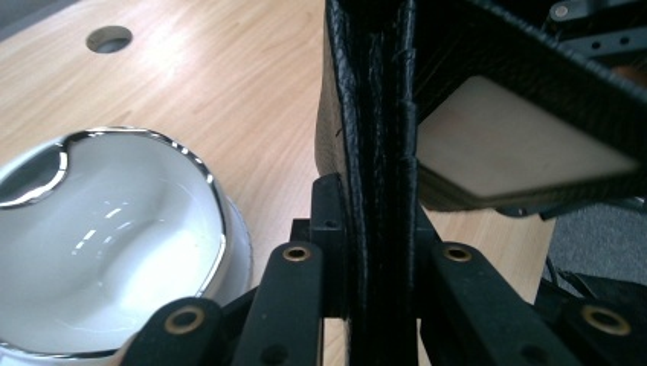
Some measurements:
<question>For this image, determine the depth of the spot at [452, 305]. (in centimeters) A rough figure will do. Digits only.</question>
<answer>6</answer>
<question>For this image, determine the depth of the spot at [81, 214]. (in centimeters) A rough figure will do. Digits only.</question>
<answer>21</answer>
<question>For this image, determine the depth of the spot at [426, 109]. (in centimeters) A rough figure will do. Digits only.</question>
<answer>9</answer>
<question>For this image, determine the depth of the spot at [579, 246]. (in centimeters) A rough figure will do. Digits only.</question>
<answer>102</answer>
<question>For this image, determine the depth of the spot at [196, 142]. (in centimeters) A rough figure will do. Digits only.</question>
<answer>32</answer>
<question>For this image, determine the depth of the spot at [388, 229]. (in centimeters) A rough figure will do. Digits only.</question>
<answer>8</answer>
